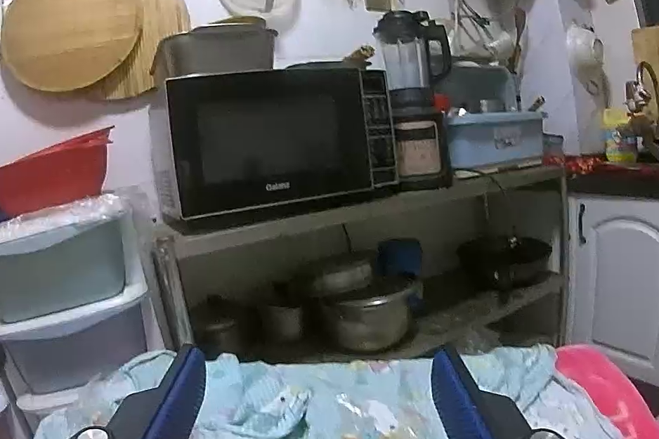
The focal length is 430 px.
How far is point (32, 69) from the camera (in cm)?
82.1
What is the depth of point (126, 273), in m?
0.771
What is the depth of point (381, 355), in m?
0.974
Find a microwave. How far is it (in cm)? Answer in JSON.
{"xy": [273, 145], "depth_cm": 79.0}
